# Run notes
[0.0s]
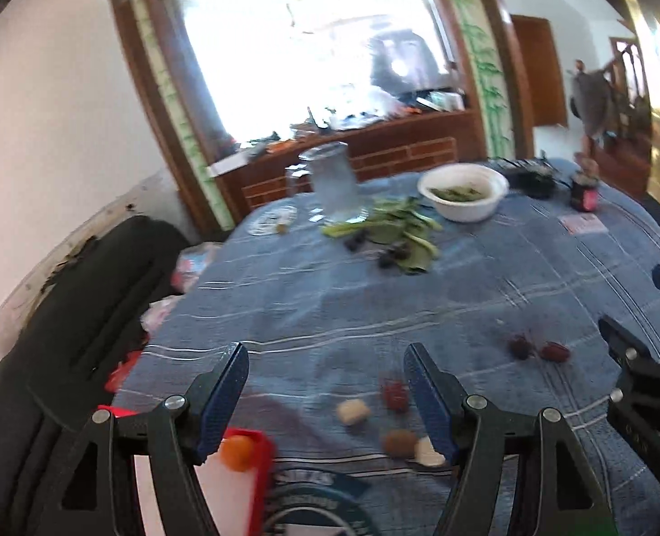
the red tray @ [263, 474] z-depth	173 millimetres
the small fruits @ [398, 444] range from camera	171 millimetres
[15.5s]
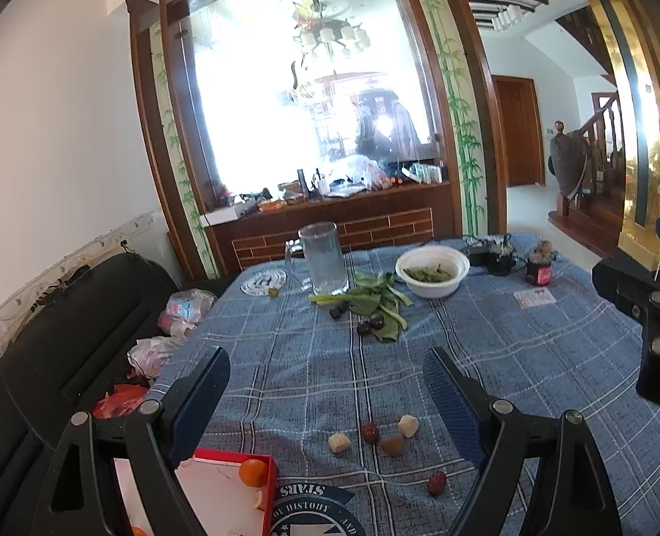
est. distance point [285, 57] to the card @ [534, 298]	1413 millimetres
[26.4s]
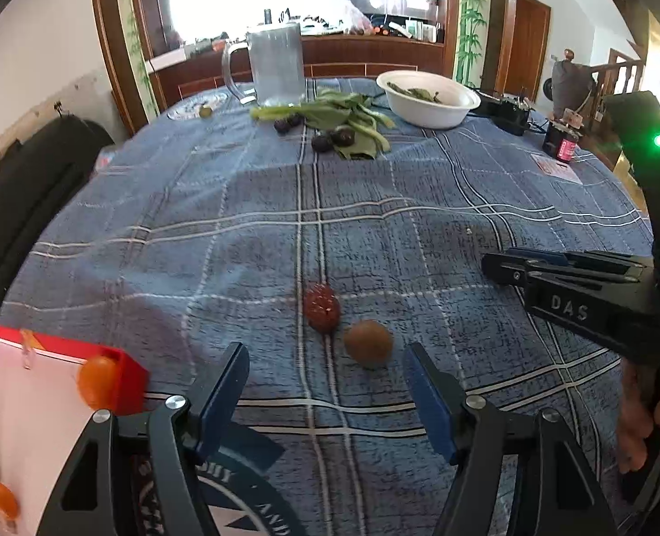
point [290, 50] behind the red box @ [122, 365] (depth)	193 millimetres
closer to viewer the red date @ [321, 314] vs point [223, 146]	The red date @ [321, 314]
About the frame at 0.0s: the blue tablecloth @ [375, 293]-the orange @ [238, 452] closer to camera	The orange
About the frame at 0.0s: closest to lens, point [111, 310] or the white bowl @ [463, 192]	The white bowl @ [463, 192]
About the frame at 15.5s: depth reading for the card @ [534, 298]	425 millimetres
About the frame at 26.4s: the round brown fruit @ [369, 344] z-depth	130 millimetres
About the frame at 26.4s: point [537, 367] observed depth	127 millimetres
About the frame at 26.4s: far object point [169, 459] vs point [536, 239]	Point [536, 239]
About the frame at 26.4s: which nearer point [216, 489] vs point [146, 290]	Point [216, 489]
